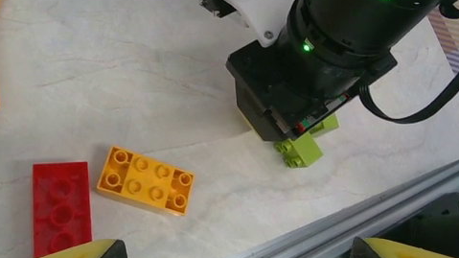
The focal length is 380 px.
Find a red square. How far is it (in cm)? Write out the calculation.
Position in the image: (61, 188)
Edges: (34, 210), (89, 209)
Size in pixels = sqrt((89 - 34)^2 + (210 - 209)^2) = 55 px
Real size ≈ 3.1 cm
Distance = focal length * real size / size in pixels = 380 * 3.1 / 55 = 21.4 cm
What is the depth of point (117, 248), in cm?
8.6
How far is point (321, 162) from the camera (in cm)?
36.7
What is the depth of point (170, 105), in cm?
30.8
